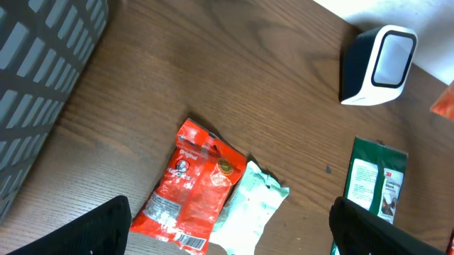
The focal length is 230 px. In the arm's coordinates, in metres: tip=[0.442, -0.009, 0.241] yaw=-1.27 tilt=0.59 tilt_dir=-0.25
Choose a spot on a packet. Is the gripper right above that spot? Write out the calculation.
Packet: pixel (177, 217)
Spot straight below the gripper: (172, 159)
Gap right in the picture: about 0.008 m
Gap up in the picture: about -0.075 m
Picture right, in the arm's axes = (cos(yaw), sin(yaw)) = (cos(-1.27), sin(-1.27)) = (0.296, -0.955)
Picture up, in the arm's axes = (-sin(yaw), cos(yaw)) = (0.955, 0.296)
Move = gap right * picture right + gap up * picture up = 0.008 * (0.296, -0.955) + (-0.075) * (0.955, 0.296) = (-0.069, -0.030) m
New position = tip + move = (0.442, -0.009) + (-0.069, -0.030) = (0.373, -0.039) m
Distance to move = sqrt((-0.069)^2 + (-0.030)^2) = 0.075 m
Lined up (within 0.02 m)? 0.075 >= 0.02, so no
